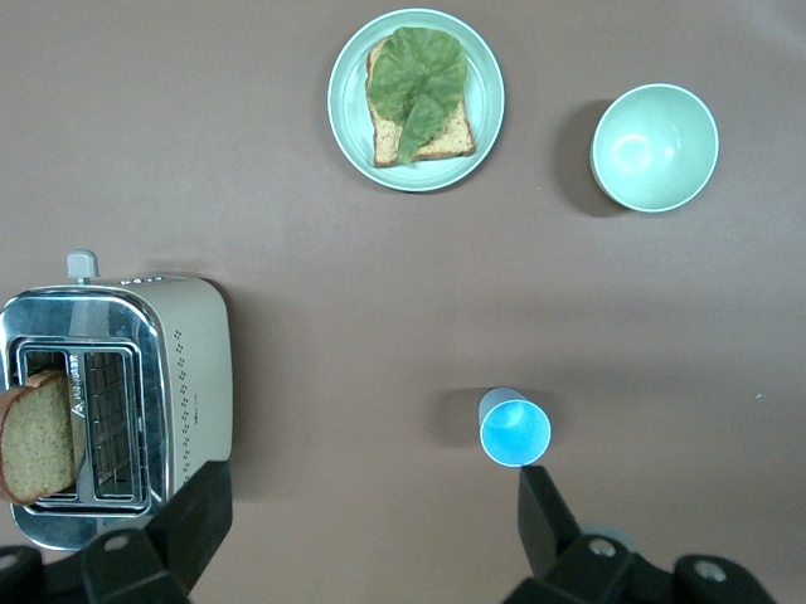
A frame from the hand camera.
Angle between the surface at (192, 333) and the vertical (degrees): 1
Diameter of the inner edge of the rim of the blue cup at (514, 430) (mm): 66
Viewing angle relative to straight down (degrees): 7
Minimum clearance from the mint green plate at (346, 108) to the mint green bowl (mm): 100
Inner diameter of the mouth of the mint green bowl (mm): 123
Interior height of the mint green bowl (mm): 37
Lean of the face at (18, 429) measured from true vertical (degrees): 6
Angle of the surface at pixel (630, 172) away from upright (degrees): 83
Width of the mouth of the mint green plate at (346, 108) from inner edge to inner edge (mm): 187
